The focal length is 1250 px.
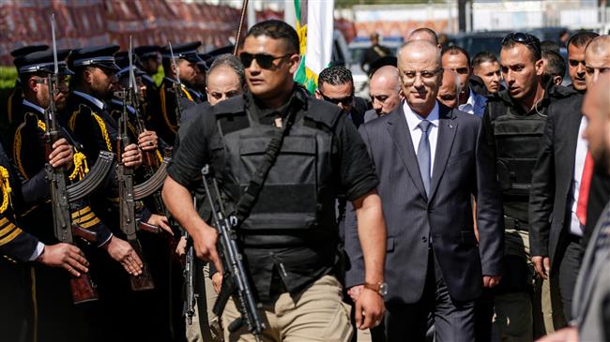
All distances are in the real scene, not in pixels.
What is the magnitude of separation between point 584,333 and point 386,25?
166 ft

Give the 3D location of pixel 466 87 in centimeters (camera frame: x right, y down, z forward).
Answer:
(119, -61, 914)

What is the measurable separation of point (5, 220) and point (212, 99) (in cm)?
154

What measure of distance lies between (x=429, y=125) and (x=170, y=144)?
477cm

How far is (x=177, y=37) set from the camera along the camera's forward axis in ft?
78.0

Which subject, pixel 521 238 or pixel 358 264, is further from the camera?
pixel 521 238

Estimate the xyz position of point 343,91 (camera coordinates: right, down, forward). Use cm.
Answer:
(27, -54, 848)

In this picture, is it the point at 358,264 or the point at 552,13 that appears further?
the point at 552,13

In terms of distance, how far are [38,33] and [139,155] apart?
8008 millimetres

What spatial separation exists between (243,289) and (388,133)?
5.09ft

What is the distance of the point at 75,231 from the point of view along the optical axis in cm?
727

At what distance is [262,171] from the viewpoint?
531 cm

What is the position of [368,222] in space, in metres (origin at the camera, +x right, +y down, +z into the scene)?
(0.28, 0.22, 5.41)

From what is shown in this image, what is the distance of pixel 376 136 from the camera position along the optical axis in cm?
643

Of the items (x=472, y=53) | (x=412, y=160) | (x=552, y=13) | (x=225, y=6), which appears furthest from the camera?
(x=552, y=13)

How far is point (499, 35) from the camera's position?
21438 millimetres

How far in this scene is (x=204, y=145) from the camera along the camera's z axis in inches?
217

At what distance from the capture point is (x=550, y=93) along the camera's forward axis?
7898 millimetres

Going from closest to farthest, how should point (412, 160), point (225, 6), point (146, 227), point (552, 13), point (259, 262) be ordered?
point (259, 262)
point (412, 160)
point (146, 227)
point (225, 6)
point (552, 13)

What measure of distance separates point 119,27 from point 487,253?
13847 mm

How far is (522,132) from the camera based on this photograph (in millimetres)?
7430

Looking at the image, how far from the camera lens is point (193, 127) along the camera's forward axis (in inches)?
218
